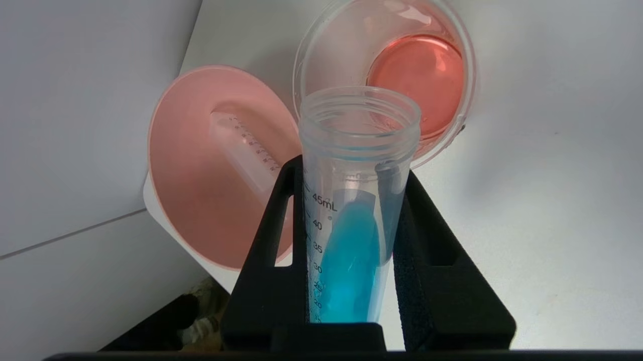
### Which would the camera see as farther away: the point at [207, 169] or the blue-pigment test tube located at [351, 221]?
The point at [207, 169]

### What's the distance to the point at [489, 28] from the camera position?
20.5 cm

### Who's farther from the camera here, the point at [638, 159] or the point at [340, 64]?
The point at [340, 64]

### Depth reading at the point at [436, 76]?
22.2 cm

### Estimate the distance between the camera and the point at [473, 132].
22.5 cm

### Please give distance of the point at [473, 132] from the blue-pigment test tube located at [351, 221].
16.9 cm

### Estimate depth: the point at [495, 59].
20.8 cm

